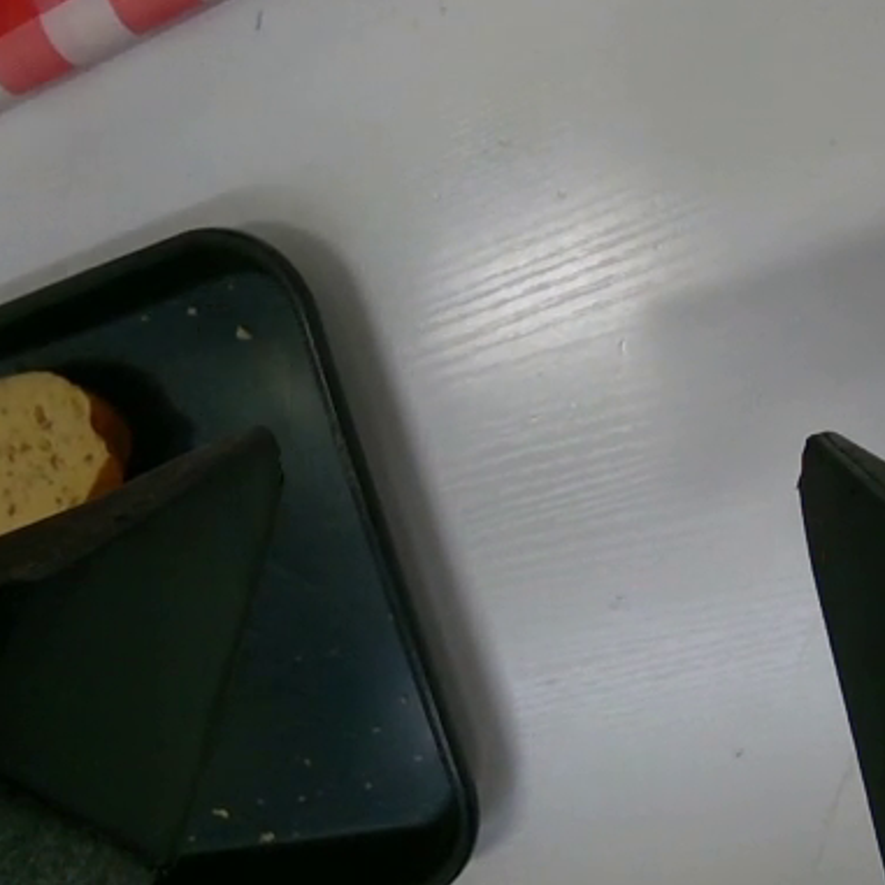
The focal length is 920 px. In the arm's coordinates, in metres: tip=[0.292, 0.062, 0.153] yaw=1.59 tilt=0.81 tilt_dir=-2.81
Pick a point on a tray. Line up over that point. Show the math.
Tray: at (335, 793)
Going straight down, the gripper lands at: (693, 350)
Gap right in the image ~ -0.131 m
Gap up in the image ~ -0.171 m
Image right, in the arm's axes = (cos(yaw), sin(yaw)) = (cos(1.59), sin(1.59)) = (-0.019, 1.000)
Image up, in the arm's axes = (-sin(yaw), cos(yaw)) = (-1.000, -0.019)
Move = gap right * image right + gap up * image up = -0.131 * (-0.019, 1.000) + (-0.171) * (-1.000, -0.019) = (0.173, -0.128) m
Target = tip + move = (0.292, 0.062) + (0.173, -0.128) = (0.465, -0.066) m
Distance to move = sqrt(0.173**2 + (-0.128)**2) = 0.215 m
Already lined up (within 0.02 m)? 0.215 >= 0.02, so no
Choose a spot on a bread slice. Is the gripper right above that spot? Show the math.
Bread slice: at (36, 447)
Going straight down, the gripper lands at: (693, 350)
Gap right in the image ~ -0.229 m
Gap up in the image ~ -0.039 m
Image right, in the arm's axes = (cos(yaw), sin(yaw)) = (cos(1.59), sin(1.59)) = (-0.019, 1.000)
Image up, in the arm's axes = (-sin(yaw), cos(yaw)) = (-1.000, -0.019)
Move = gap right * image right + gap up * image up = -0.229 * (-0.019, 1.000) + (-0.039) * (-1.000, -0.019) = (0.043, -0.228) m
Target = tip + move = (0.292, 0.062) + (0.043, -0.228) = (0.335, -0.166) m
Distance to move = sqrt(0.043**2 + (-0.228)**2) = 0.232 m
Lined up (within 0.02 m)? 0.232 >= 0.02, so no
